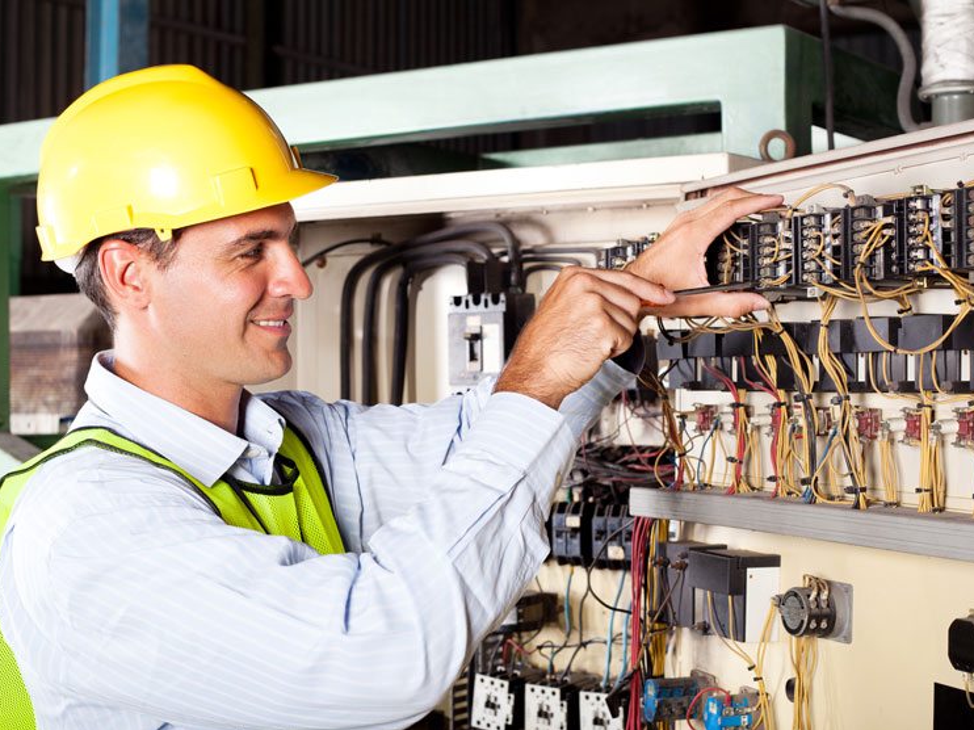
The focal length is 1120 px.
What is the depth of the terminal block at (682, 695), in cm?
164.7
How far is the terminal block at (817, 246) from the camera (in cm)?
135.2
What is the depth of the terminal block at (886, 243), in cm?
130.1
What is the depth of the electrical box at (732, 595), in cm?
155.4
